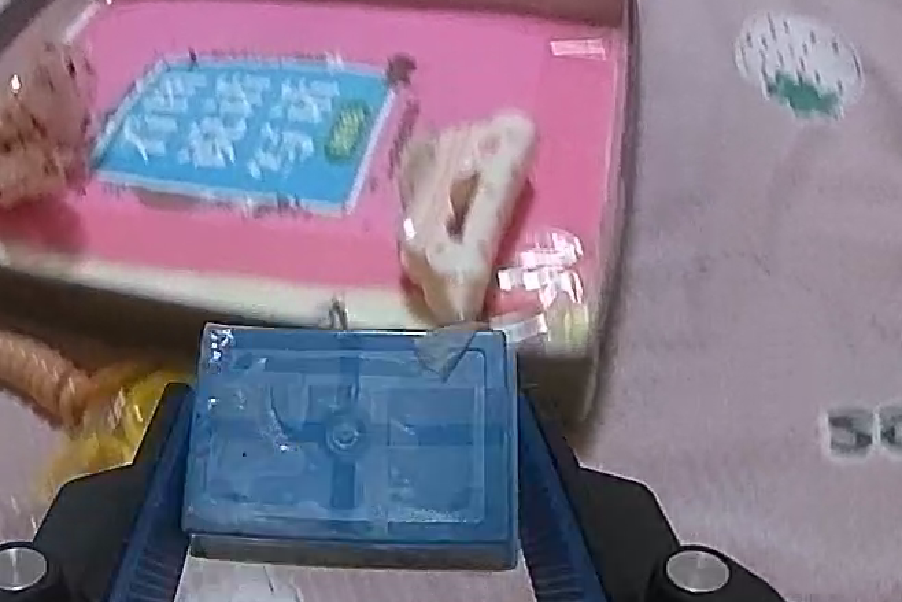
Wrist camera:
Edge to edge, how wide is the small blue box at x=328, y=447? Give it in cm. around 4.1 cm
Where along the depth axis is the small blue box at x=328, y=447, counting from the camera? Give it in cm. around 10.3 cm
